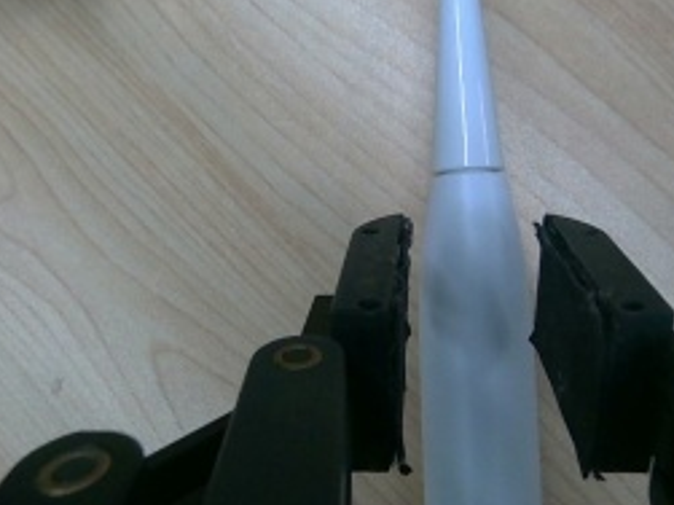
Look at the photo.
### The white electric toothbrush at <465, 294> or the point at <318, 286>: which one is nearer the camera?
the white electric toothbrush at <465, 294>

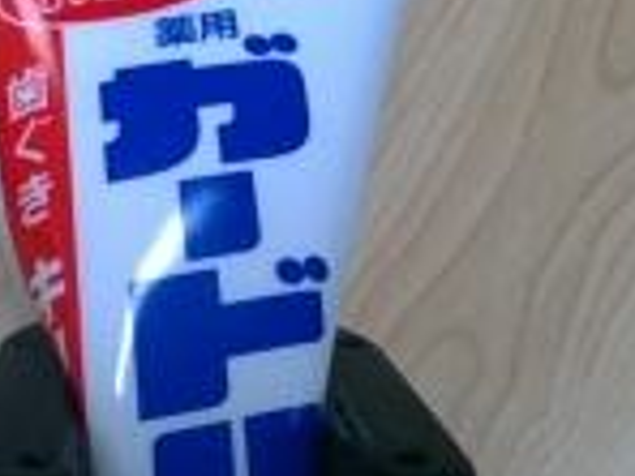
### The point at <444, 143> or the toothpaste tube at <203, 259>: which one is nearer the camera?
the toothpaste tube at <203, 259>

